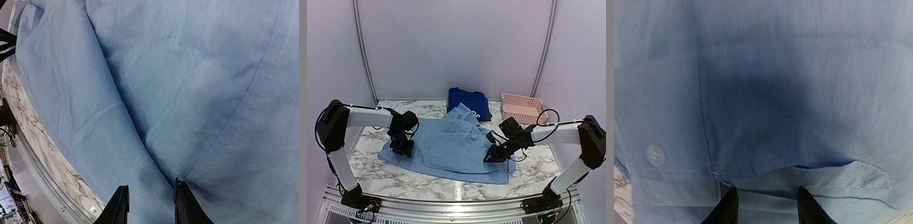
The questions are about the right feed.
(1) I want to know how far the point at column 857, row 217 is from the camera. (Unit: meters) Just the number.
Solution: 0.113
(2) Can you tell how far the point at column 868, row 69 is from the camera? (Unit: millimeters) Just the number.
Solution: 70
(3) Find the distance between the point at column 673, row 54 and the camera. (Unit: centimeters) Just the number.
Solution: 7.1
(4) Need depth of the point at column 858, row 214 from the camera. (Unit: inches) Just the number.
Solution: 4.4
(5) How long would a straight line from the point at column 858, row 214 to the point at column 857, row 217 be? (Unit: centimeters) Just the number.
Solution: 0.4
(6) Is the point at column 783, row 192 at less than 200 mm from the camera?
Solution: yes
